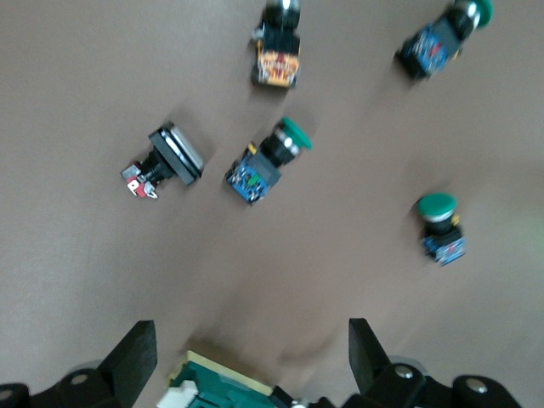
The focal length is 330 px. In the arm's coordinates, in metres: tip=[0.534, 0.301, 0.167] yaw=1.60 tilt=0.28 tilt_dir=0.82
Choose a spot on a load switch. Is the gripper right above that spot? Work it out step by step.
Load switch: pixel (217, 387)
Where the gripper would land: (226, 215)
Gap right in the picture ≈ -0.022 m
Gap up in the picture ≈ -0.172 m
Picture right, in the arm's axes = (cos(yaw), sin(yaw)) = (cos(1.60), sin(1.60)) = (-0.029, 1.000)
Picture up, in the arm's axes = (-sin(yaw), cos(yaw)) = (-1.000, -0.029)
Move = gap right * picture right + gap up * picture up = -0.022 * (-0.029, 1.000) + (-0.172) * (-1.000, -0.029) = (0.173, -0.017) m
Goal = tip + move = (0.534, 0.301) + (0.173, -0.017) = (0.707, 0.284) m
Distance to move = sqrt(0.173^2 + (-0.017)^2) = 0.174 m
Lined up (within 0.02 m)? 0.174 >= 0.02, so no
